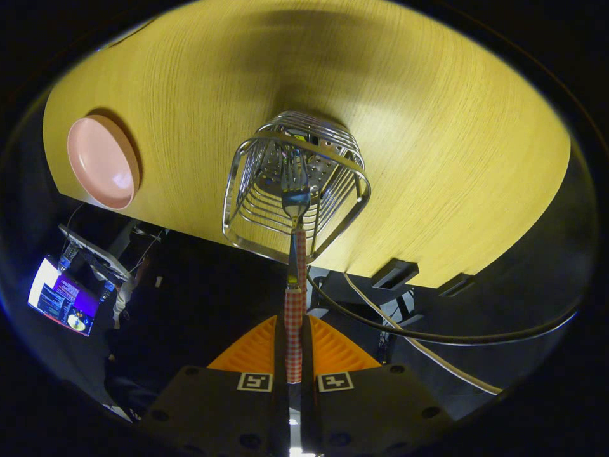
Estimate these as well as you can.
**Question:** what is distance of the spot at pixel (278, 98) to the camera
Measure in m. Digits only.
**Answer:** 0.149

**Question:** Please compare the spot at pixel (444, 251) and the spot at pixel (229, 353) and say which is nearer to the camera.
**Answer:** spot at pixel (229, 353)

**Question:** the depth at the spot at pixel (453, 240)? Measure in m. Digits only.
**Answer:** 0.237

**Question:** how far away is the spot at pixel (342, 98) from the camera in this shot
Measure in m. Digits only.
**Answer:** 0.140

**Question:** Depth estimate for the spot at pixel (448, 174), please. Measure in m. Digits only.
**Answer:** 0.169

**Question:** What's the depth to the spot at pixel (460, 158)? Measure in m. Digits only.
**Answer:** 0.151

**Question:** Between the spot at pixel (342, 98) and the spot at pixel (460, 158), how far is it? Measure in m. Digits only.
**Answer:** 0.131

